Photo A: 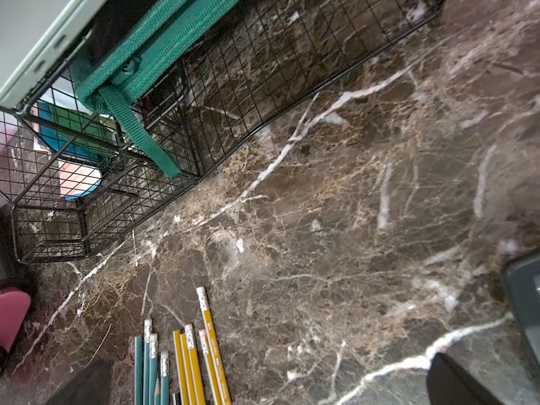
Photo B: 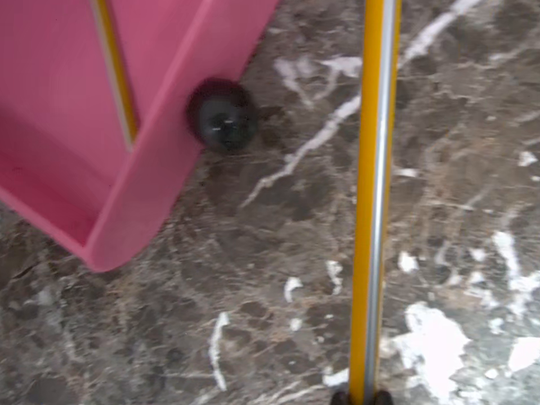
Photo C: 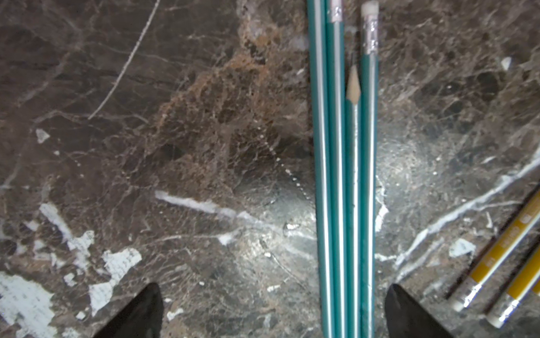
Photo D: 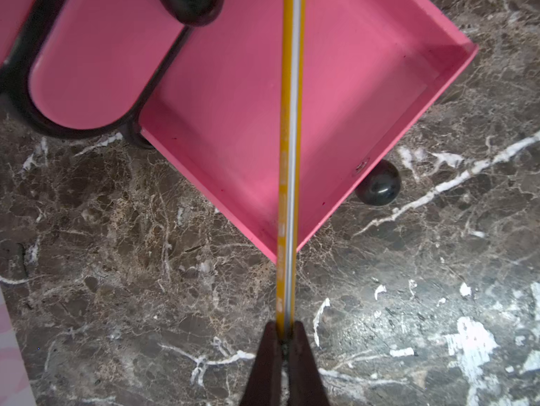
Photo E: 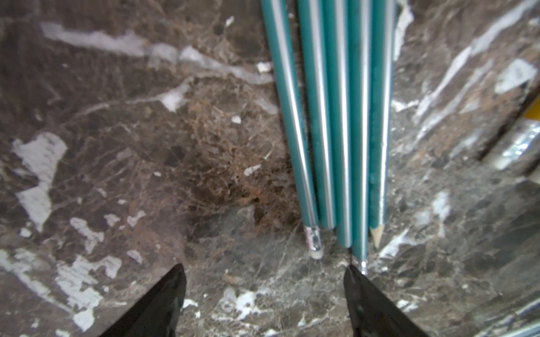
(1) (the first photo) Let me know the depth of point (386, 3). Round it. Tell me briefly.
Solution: 22 centimetres or so.
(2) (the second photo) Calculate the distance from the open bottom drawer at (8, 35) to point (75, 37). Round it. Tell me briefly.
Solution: Estimated: 4 centimetres.
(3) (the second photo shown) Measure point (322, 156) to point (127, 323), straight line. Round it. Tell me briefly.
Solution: They're about 15 centimetres apart.
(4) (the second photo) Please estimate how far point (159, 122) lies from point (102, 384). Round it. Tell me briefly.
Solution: 17 centimetres
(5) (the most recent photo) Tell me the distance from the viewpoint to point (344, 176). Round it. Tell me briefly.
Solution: Around 8 centimetres.
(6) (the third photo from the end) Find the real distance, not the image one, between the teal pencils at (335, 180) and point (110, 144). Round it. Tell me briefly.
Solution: About 11 centimetres apart.
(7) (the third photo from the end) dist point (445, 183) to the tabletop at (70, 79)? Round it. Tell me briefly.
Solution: My estimate is 19 centimetres.
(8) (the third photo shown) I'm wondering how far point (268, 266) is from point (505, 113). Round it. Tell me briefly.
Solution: Straight line: 14 centimetres.
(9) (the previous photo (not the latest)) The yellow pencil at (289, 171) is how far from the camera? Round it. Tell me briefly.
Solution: Its depth is about 8 centimetres.
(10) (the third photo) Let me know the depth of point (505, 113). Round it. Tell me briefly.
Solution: 12 centimetres, roughly.
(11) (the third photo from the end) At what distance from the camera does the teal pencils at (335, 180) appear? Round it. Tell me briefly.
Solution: 13 centimetres.
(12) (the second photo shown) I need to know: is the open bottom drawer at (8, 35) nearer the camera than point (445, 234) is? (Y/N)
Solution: N
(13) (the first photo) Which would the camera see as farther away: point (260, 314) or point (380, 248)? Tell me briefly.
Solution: Looks like point (260, 314).
